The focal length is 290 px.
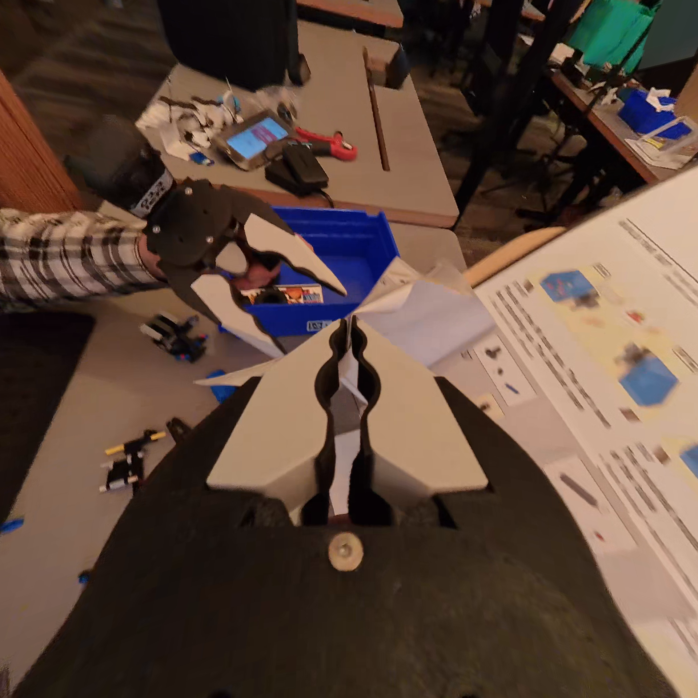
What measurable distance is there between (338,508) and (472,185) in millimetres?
947

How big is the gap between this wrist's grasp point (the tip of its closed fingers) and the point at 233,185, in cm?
62.3

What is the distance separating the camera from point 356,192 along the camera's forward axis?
0.68 m

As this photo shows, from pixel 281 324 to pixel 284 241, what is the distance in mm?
224

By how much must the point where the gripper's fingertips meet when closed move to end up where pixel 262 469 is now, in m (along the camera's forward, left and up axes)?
(-0.086, 0.020, -0.042)

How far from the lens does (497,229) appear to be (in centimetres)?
204.7

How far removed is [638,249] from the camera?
0.665 ft

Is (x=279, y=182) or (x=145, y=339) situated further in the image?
(x=279, y=182)

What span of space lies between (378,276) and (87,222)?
43.0cm

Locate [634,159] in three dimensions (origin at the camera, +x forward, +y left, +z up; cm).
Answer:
(132.4, -129.1, 85.5)

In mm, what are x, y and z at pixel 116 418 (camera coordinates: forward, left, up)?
(393, 311, -93)

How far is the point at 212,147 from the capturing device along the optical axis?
2.208 ft

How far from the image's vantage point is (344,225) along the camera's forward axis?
1.813 feet

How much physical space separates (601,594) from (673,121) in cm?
216.8

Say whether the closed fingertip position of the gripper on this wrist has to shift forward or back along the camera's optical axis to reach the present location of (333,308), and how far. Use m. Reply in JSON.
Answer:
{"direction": "forward", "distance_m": 0.284}

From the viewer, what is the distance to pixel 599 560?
0.18 meters

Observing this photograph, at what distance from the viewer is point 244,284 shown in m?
0.31

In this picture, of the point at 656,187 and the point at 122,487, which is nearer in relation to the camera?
the point at 656,187

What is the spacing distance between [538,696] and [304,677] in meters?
0.03

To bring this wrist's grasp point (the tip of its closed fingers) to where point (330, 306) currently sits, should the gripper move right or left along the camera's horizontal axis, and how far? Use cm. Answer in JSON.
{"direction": "left", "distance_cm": 2.8}

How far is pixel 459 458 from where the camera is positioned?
70 mm

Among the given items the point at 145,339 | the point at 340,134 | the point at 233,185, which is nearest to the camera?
the point at 145,339

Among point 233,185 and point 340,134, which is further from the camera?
point 340,134

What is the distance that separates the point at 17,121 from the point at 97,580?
33.53 inches

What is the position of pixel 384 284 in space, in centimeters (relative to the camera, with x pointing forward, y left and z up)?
(25.6, -3.1, 5.7)

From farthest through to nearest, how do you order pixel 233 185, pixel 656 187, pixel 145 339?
pixel 233 185 > pixel 145 339 > pixel 656 187

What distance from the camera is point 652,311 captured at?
7.53 inches
